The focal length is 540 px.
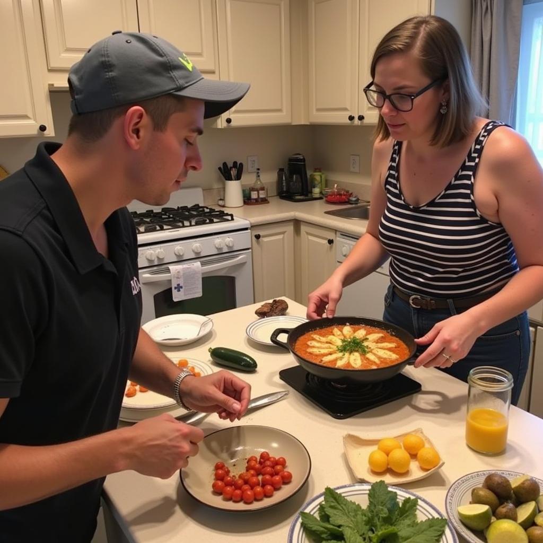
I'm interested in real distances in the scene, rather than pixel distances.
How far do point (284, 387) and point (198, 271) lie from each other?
5.80ft

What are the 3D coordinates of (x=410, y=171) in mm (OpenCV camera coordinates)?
(404, -291, 1567)

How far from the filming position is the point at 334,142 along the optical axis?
409 centimetres

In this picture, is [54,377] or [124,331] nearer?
[54,377]

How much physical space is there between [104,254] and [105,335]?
0.19 meters

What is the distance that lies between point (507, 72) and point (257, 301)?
1.93 metres

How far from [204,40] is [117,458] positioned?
2.93 m

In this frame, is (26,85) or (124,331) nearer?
(124,331)

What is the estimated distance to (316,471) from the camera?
3.42 feet

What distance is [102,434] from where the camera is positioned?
860mm

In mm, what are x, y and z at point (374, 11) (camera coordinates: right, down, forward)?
(586, -1474, 3070)

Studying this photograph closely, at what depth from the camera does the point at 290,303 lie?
75.2 inches

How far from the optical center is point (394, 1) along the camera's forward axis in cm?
293

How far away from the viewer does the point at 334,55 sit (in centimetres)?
343

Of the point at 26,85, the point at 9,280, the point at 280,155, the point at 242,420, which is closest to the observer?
the point at 9,280

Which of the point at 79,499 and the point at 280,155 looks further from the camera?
the point at 280,155

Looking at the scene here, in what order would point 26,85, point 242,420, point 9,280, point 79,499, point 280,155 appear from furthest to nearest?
point 280,155
point 26,85
point 242,420
point 79,499
point 9,280

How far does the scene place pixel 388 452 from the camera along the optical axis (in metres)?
1.02

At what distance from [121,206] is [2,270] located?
1.00 feet

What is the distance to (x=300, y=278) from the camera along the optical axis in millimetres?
3664

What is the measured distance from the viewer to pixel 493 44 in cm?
282

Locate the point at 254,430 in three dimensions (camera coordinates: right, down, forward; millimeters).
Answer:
(-36, 332, 1128)

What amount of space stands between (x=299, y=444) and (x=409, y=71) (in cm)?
98
